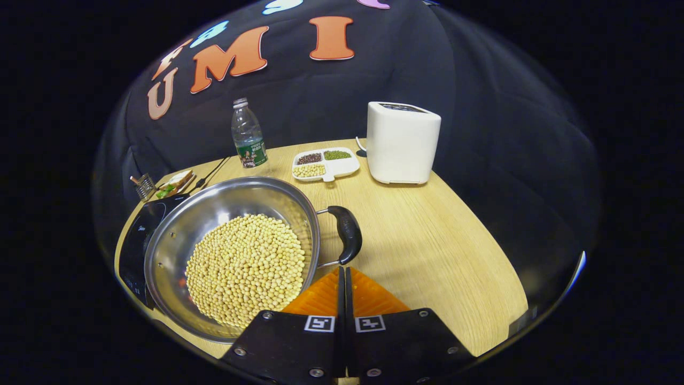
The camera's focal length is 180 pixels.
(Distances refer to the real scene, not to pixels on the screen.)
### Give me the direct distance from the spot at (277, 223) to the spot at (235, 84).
609 millimetres.

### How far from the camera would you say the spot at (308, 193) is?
318 millimetres.

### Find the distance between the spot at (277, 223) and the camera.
236 millimetres.

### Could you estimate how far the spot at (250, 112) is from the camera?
256 millimetres.

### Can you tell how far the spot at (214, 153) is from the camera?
541 millimetres.

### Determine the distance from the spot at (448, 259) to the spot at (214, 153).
822 millimetres.

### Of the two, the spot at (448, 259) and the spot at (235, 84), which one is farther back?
The spot at (235, 84).

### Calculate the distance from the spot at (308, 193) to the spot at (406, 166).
189 millimetres.

